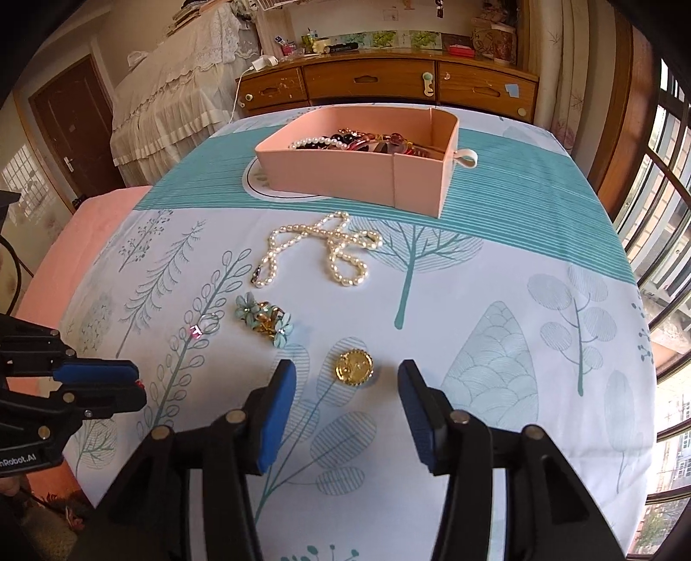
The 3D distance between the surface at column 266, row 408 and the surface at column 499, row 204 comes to 224 millimetres.
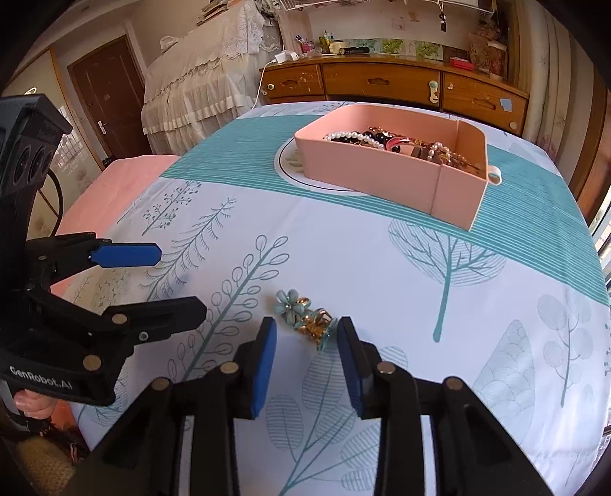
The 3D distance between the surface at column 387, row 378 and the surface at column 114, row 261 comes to 188 millimetres.
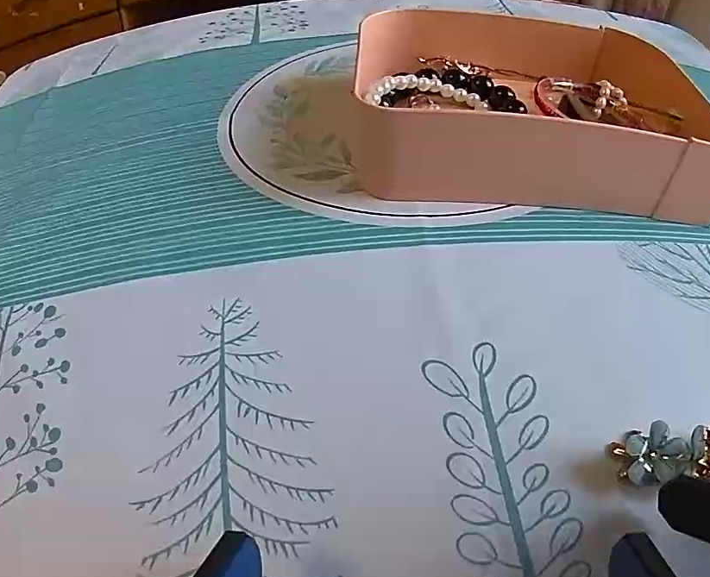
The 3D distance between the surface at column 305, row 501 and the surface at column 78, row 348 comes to 110 millimetres.
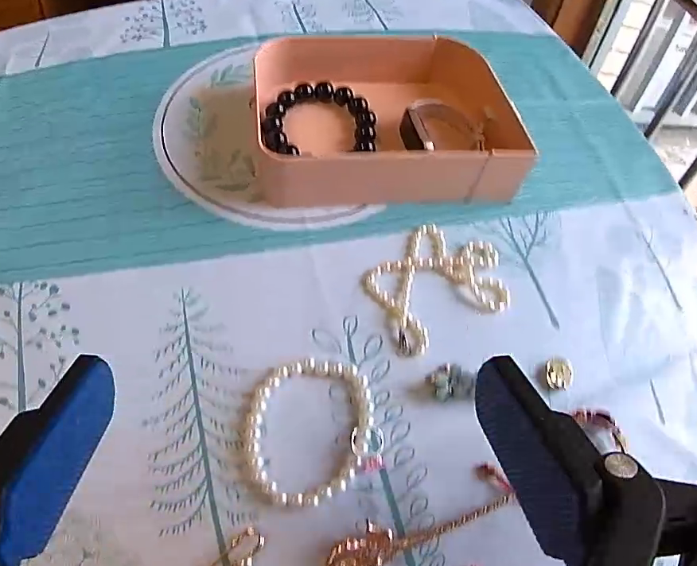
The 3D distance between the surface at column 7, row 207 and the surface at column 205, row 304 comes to 167 millimetres.
